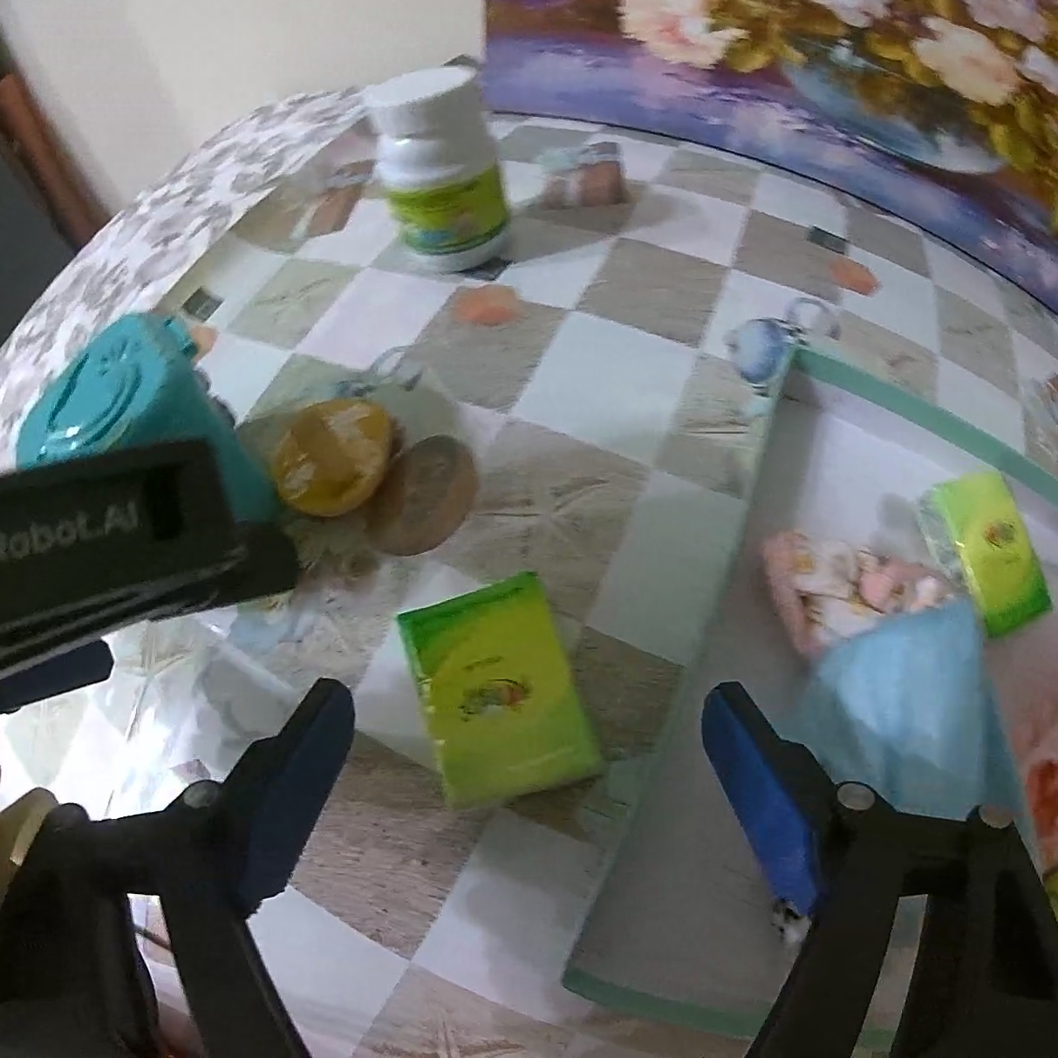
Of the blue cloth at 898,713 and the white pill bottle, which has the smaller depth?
blue cloth
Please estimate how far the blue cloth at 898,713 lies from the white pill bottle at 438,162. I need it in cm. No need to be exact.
26
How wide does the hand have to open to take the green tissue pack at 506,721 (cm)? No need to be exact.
4
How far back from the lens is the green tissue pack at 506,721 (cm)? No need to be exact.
15
